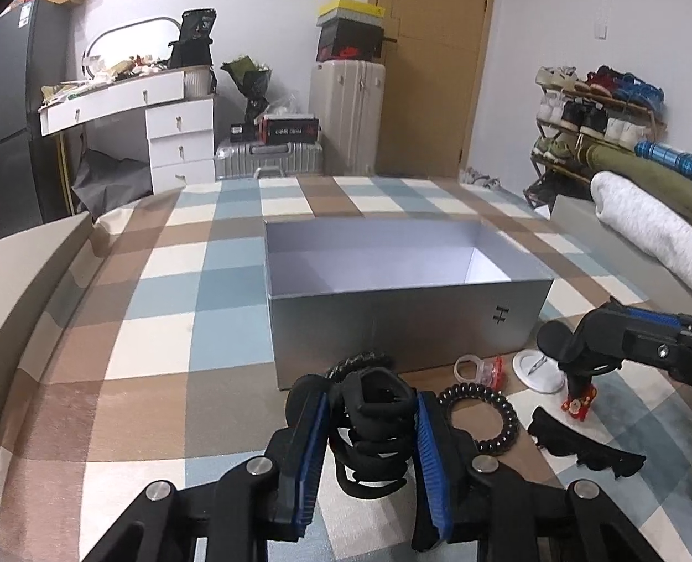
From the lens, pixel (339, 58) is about 147.2 centimetres away.
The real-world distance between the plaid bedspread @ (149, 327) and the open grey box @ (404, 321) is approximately 18.5 centimetres.
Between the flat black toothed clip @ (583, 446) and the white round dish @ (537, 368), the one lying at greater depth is the white round dish.
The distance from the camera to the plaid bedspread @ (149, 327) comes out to 22.4 centimetres.
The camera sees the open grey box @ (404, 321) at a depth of 18.1 centimetres.
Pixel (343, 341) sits 17.8 centimetres from the camera.
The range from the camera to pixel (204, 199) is 46.2 centimetres.
